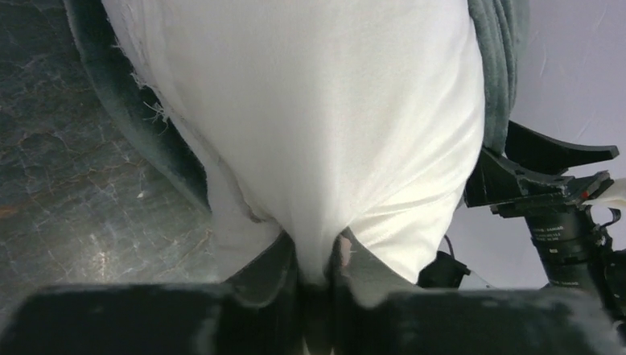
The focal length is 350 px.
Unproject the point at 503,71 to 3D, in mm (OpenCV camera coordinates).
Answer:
(175, -97, 311)

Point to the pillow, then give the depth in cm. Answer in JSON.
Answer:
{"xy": [320, 100], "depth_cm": 13.7}

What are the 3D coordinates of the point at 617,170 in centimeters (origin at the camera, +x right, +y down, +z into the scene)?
(60.8, -1.4, 67.2)

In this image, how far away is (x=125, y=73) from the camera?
0.815ft

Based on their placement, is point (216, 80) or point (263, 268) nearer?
point (263, 268)

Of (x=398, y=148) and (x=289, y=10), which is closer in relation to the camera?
(x=289, y=10)

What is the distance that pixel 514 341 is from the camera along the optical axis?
30 mm

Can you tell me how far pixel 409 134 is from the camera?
0.172 m

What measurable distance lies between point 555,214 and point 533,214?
18 millimetres

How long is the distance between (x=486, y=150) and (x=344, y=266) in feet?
1.010

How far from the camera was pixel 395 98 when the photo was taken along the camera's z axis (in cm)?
16.6

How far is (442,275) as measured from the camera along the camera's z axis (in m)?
0.584

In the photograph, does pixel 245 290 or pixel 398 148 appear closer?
pixel 245 290

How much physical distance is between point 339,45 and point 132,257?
0.825 ft

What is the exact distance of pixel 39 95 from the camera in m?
0.222

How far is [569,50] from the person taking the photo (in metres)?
0.692

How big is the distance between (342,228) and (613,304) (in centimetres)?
35.1

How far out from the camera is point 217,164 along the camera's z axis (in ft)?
0.490
